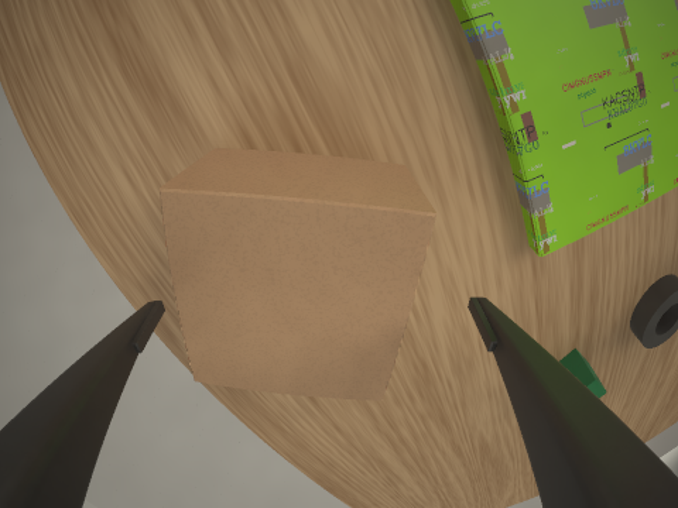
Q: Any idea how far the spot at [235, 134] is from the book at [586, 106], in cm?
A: Just about 16 cm.
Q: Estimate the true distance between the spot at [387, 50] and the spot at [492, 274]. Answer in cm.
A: Straight line: 13 cm.
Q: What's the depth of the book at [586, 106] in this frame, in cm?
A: About 12 cm from the camera.
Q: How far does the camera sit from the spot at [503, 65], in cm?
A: I'd estimate 11 cm.
